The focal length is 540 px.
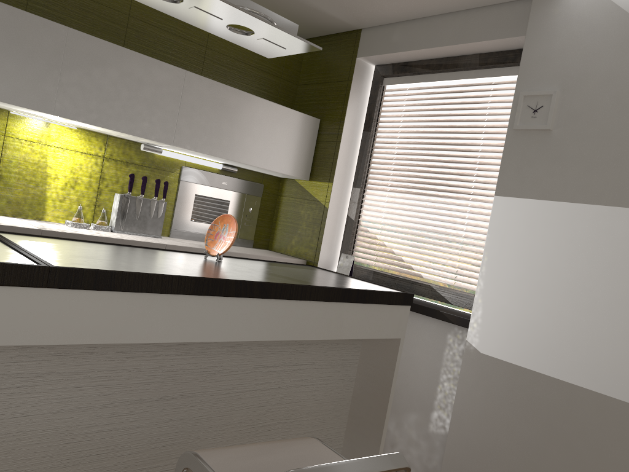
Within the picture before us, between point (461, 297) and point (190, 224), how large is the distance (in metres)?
1.78

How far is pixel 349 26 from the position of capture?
3593mm

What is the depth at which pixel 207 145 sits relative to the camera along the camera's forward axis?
3231 millimetres

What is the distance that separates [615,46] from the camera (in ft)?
7.66

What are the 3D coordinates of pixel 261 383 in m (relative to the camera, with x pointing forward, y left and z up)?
(2.09, 0.20, -0.57)

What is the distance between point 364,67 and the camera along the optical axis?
3.69 meters

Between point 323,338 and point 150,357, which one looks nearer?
point 150,357

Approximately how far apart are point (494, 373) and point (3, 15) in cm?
278

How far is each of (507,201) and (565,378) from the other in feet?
2.75

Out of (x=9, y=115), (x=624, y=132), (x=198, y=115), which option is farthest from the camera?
(x=198, y=115)

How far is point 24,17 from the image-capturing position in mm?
2501

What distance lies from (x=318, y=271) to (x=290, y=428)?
70cm

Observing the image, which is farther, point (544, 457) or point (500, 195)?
point (500, 195)

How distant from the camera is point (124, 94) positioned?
112 inches

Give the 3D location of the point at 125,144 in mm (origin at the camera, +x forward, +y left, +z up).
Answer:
(3236, 1126, 542)

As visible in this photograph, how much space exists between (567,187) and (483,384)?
99cm

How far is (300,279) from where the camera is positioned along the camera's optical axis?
2069 millimetres

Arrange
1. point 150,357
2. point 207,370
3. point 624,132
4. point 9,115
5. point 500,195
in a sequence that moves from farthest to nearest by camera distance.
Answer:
point 9,115 → point 500,195 → point 624,132 → point 207,370 → point 150,357

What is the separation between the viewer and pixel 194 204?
359 centimetres

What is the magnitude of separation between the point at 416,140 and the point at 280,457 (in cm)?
1116

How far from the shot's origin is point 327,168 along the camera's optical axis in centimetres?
370

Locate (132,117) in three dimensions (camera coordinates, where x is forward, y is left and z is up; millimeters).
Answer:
(2902, 970, 633)

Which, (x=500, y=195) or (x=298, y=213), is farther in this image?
(x=298, y=213)
